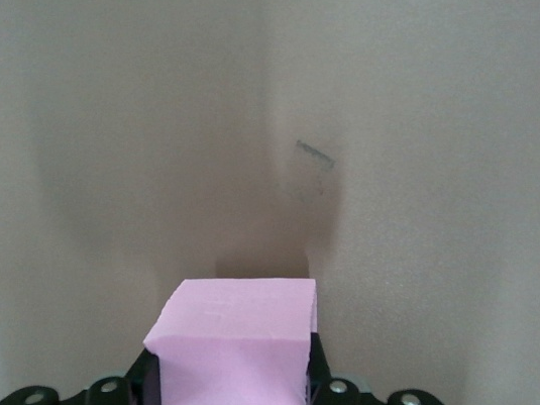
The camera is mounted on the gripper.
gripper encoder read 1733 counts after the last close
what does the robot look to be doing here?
It seems to be holding a pink foam-like block in its gripper, close to a plain surface.

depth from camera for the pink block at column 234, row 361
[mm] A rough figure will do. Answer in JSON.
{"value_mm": 121}

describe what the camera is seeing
A pink foam-like block sits between black gripper parts at the bottom edge, in front of a plain grey-beige surface with a small dark mark and soft shadows.

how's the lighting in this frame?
Dim and soft, with blurry shadows

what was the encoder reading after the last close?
1733 counts

